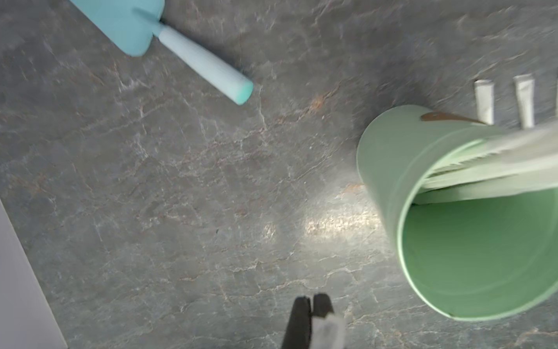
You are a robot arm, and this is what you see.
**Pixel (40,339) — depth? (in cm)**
Approximately 45.6cm.

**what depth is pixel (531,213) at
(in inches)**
Depth: 6.2in.

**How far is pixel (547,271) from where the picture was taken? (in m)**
I'd say 0.144m.

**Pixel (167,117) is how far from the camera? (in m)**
Maybe 0.309m.

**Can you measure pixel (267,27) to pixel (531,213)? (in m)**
0.263m

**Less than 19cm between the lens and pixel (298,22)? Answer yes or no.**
No

